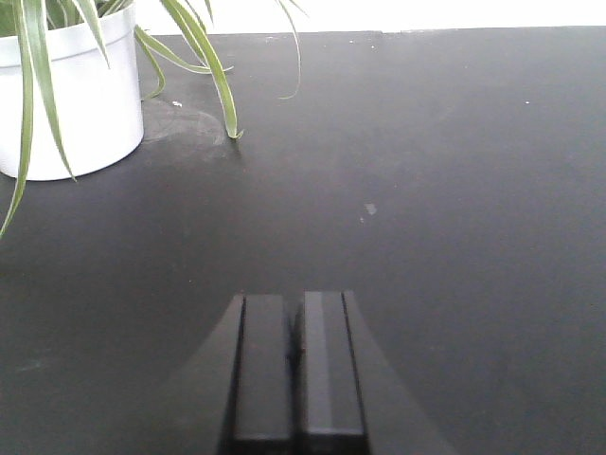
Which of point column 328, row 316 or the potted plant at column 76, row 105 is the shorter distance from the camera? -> Point column 328, row 316
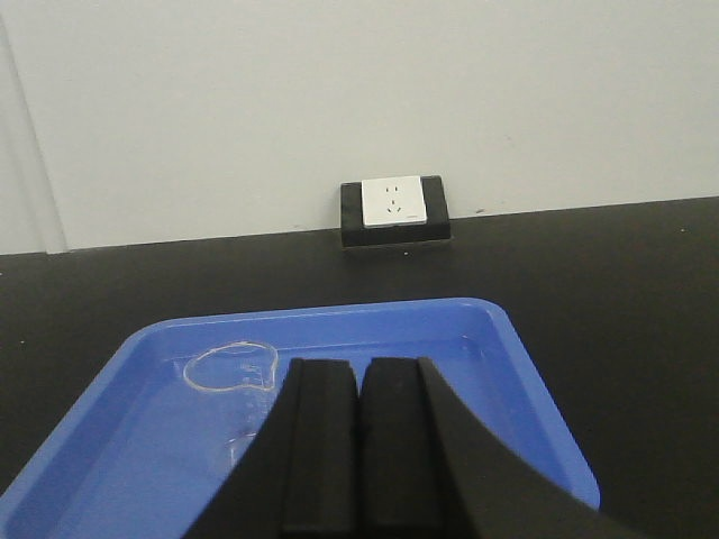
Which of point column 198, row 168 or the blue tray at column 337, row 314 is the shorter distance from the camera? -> The blue tray at column 337, row 314
